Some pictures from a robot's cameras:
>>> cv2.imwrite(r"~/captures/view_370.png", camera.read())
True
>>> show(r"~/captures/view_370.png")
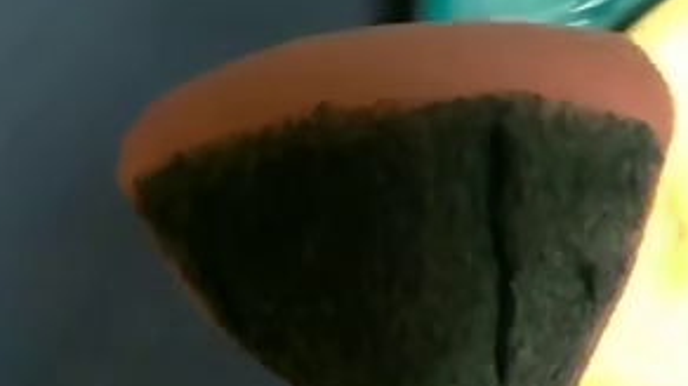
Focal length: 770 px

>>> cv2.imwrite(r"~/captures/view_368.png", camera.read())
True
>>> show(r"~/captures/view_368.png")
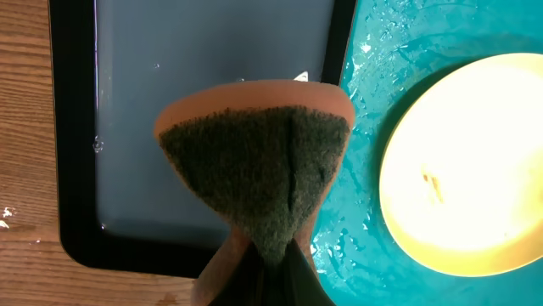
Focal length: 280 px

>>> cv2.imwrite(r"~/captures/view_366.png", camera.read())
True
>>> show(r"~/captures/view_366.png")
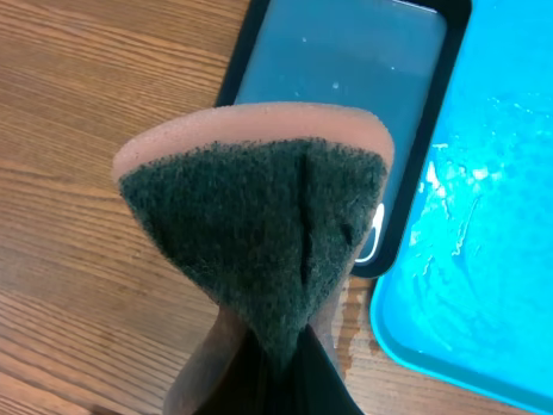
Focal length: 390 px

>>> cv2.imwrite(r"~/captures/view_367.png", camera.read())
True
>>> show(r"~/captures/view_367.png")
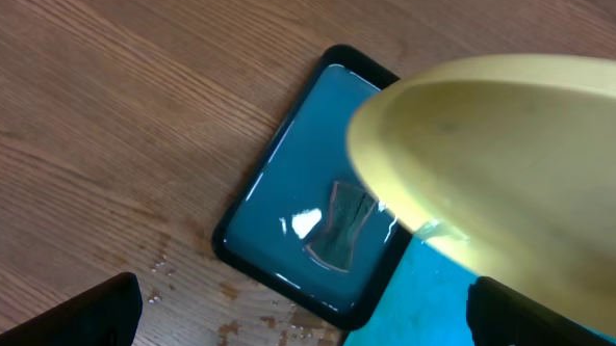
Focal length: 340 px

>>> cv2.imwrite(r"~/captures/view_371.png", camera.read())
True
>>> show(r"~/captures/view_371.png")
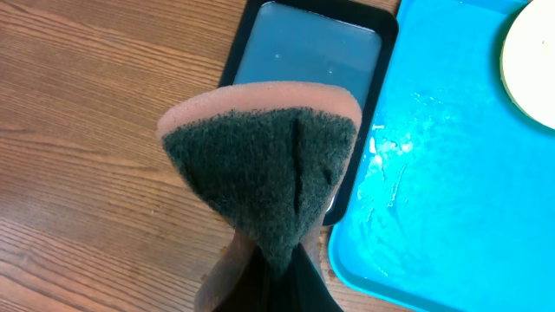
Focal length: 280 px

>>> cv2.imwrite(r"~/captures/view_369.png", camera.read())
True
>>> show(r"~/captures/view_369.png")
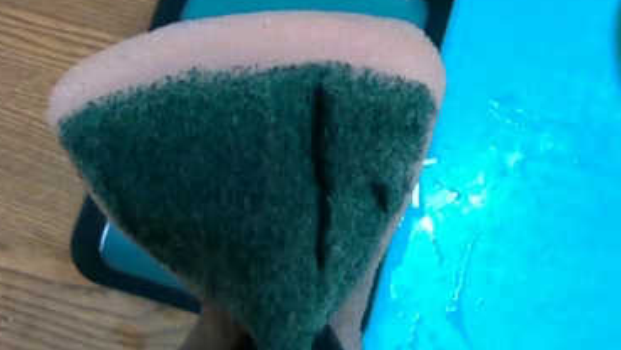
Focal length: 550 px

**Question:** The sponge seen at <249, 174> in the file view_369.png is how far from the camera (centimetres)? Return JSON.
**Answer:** {"value_cm": 7.6}

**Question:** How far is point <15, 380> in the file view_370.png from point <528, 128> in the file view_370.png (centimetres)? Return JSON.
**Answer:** {"value_cm": 21.0}

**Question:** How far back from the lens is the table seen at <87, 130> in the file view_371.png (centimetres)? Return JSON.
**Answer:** {"value_cm": 37.2}

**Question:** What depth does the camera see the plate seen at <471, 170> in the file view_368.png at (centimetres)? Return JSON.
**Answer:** {"value_cm": 23.8}

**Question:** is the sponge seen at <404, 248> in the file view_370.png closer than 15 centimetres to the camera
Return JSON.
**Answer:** {"value": true}

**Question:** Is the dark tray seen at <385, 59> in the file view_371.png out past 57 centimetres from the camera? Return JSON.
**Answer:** {"value": false}

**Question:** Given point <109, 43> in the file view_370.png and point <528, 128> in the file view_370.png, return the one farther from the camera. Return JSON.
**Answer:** {"value": "point <109, 43> in the file view_370.png"}

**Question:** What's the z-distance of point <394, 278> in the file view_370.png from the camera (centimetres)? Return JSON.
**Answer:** {"value_cm": 7.7}

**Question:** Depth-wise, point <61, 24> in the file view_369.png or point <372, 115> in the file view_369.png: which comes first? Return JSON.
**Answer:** {"value": "point <372, 115> in the file view_369.png"}

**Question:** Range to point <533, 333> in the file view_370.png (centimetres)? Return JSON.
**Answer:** {"value_cm": 7.8}

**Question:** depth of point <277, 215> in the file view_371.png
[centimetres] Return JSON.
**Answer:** {"value_cm": 8.0}

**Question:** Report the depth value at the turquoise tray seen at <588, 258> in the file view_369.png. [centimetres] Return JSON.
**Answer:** {"value_cm": 38.6}

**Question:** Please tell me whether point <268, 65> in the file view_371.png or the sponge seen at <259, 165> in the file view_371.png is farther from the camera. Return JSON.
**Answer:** {"value": "point <268, 65> in the file view_371.png"}

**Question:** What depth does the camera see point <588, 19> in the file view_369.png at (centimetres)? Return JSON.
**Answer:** {"value_cm": 41.3}

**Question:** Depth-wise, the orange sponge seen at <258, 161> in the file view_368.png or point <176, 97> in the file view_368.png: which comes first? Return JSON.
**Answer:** {"value": "orange sponge seen at <258, 161> in the file view_368.png"}

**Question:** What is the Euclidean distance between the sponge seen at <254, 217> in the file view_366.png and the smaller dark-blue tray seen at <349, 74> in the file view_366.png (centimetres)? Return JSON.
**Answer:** {"value_cm": 32.1}

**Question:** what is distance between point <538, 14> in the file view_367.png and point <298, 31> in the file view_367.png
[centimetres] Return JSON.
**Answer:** {"value_cm": 33.3}

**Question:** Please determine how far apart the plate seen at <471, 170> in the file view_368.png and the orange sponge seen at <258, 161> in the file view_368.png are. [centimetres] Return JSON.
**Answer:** {"value_cm": 24.0}

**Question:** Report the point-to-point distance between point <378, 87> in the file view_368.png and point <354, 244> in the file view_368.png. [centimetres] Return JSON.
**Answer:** {"value_cm": 14.1}

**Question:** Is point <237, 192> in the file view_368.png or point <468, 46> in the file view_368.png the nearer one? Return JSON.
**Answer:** {"value": "point <237, 192> in the file view_368.png"}

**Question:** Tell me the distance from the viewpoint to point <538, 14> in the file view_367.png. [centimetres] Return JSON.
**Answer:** {"value_cm": 45.9}

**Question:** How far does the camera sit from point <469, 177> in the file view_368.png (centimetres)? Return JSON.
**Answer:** {"value_cm": 23.9}

